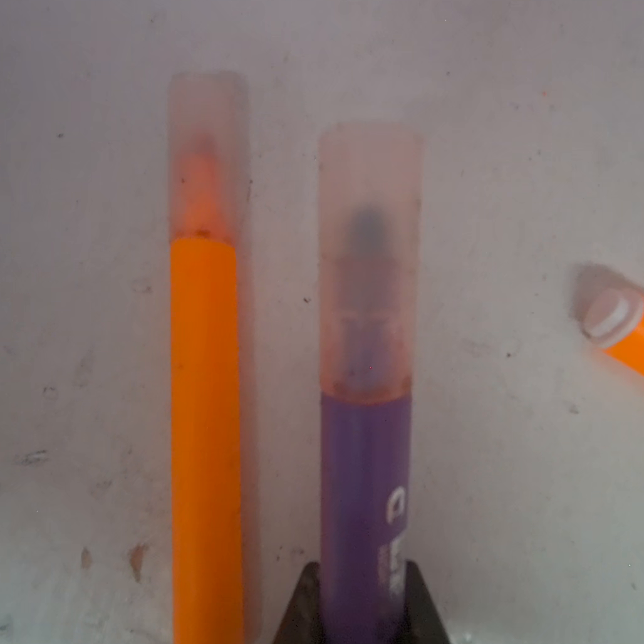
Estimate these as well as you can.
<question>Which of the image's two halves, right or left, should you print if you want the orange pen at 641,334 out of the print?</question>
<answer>Left.</answer>
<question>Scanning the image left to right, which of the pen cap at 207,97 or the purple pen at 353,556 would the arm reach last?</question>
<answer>The purple pen.</answer>
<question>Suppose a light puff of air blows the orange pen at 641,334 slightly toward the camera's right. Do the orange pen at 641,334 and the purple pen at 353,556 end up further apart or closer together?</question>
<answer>Further apart.</answer>
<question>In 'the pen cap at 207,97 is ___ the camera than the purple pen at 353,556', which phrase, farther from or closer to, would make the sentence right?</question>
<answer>Farther from.</answer>
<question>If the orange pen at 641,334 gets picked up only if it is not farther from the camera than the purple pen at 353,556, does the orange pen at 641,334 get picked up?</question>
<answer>No.</answer>
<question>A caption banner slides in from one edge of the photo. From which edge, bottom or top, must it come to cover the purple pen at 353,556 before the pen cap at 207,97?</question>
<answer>Bottom.</answer>
